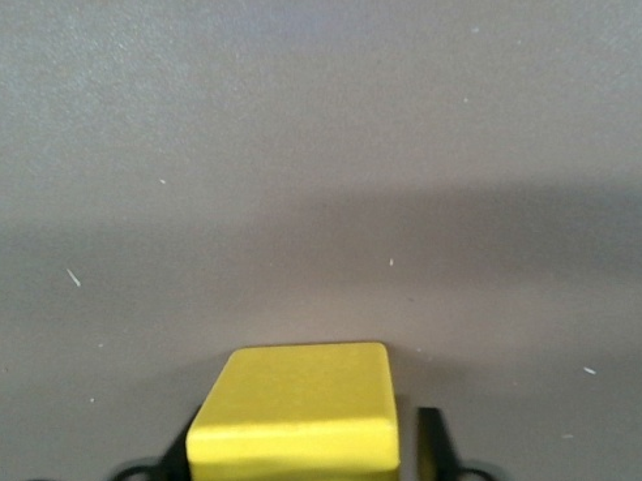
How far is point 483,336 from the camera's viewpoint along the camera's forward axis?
15.9cm

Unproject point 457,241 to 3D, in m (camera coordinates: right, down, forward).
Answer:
(0.042, 0.000, 0.153)

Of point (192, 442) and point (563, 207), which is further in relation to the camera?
point (563, 207)

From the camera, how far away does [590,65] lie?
14.0 centimetres

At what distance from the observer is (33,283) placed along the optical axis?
0.552 feet

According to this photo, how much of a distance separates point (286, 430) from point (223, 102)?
9.4cm

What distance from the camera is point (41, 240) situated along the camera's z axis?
0.541 ft

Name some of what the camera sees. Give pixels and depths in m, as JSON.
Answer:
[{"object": "block", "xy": [295, 425], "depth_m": 0.119}]

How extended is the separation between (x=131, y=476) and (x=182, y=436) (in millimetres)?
20

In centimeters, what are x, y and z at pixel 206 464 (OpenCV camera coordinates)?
(-2.7, 5.3, 11.9)

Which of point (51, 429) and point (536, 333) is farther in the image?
point (51, 429)

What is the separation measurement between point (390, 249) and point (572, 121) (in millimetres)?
65

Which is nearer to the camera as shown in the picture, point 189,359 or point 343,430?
point 343,430

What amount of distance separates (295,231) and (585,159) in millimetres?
90

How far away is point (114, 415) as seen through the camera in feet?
0.577

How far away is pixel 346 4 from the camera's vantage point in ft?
0.469

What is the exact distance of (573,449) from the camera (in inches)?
6.45

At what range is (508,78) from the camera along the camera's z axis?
0.143m
